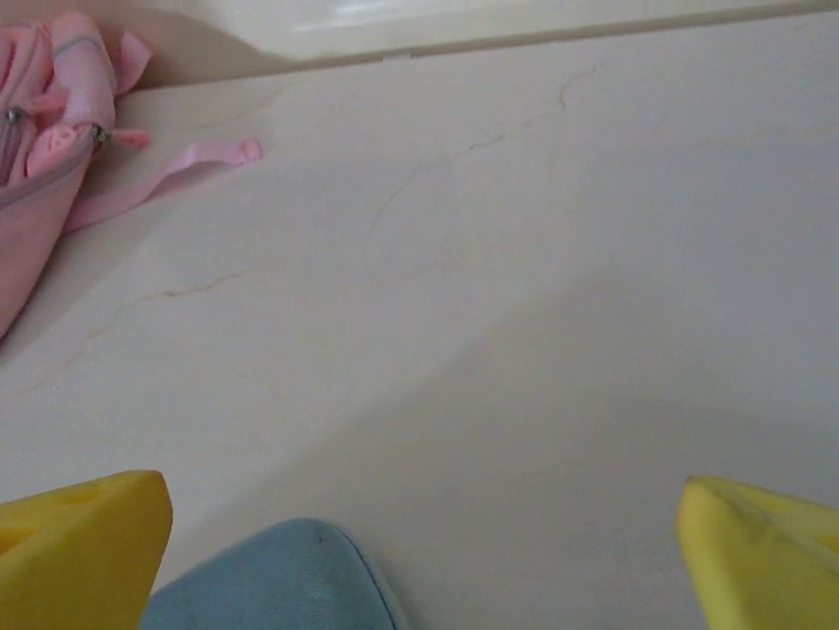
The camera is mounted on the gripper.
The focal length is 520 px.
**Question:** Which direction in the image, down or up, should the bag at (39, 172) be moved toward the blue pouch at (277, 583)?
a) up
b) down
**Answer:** b

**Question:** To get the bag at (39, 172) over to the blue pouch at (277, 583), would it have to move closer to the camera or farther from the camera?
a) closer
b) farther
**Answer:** a

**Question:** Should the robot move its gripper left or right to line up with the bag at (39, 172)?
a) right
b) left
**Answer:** b

